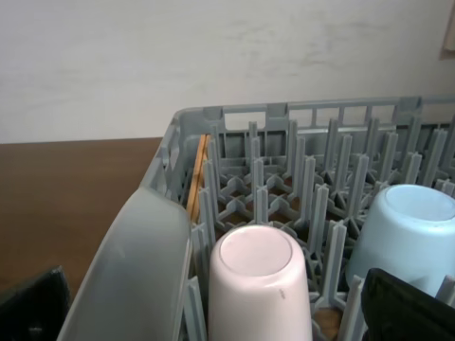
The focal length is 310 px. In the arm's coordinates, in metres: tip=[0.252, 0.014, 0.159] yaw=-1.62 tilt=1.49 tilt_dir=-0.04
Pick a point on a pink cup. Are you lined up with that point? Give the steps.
Pink cup: at (259, 270)
Spot straight below the gripper: below the picture
Offset right in the picture ≈ 0.021 m
Offset up in the picture ≈ 0.061 m
Picture right, in the arm's axes = (cos(yaw), sin(yaw)) = (cos(-1.62), sin(-1.62)) = (-0.049, -0.999)
Picture up, in the arm's axes = (-sin(yaw), cos(yaw)) = (0.999, -0.049)
Move = offset right · picture right + offset up · picture up = 0.021 · (-0.049, -0.999) + 0.061 · (0.999, -0.049) = (0.060, -0.024) m
New position = tip + move = (0.252, 0.014) + (0.060, -0.024) = (0.312, -0.010) m
Distance to move = √(0.060² + (-0.024)²) = 0.065 m
Lined up (within 0.02 m)? 0.065 ≥ 0.02, so no
